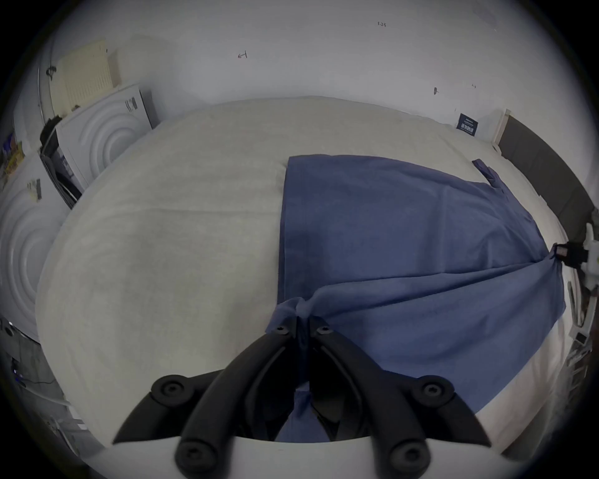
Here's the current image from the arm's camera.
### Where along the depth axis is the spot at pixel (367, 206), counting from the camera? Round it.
Approximately 7 inches

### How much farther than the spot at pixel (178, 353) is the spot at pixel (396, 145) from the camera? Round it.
Approximately 8 inches

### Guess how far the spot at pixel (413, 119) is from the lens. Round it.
Approximately 20 inches

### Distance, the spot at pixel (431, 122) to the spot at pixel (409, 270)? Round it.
Approximately 35 inches

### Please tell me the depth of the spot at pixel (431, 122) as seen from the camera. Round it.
Approximately 22 inches

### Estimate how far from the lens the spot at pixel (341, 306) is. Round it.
Approximately 5 inches

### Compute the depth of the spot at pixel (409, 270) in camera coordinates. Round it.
Approximately 5 inches

